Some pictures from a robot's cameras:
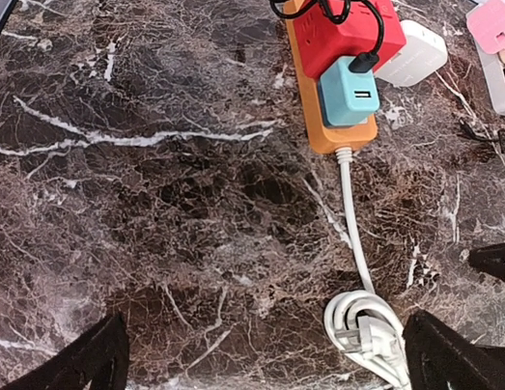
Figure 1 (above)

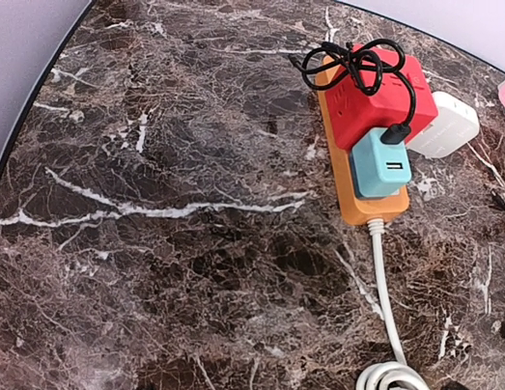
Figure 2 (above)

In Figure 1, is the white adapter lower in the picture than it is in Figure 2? no
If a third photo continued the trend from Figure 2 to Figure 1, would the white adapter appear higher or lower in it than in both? higher
